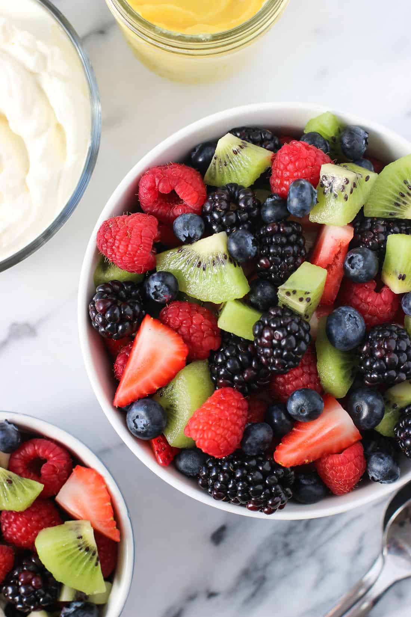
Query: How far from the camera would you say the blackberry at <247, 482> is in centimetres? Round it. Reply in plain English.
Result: I'd say 32 cm.
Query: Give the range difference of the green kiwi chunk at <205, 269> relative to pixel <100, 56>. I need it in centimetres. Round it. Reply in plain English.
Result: That's about -8 cm.
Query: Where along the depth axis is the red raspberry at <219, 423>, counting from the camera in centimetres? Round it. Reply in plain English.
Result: About 31 cm.
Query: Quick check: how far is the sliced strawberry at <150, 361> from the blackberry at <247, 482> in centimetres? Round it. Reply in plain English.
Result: Looks like 5 cm.
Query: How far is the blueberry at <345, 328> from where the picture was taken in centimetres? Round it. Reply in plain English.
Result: Close to 32 cm.
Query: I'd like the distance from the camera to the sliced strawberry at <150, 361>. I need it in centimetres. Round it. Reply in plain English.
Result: Estimated at 32 cm.
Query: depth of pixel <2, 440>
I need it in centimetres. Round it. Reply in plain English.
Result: It's roughly 36 cm from the lens.
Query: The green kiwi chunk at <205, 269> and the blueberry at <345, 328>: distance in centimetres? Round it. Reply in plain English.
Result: That's roughly 5 cm.
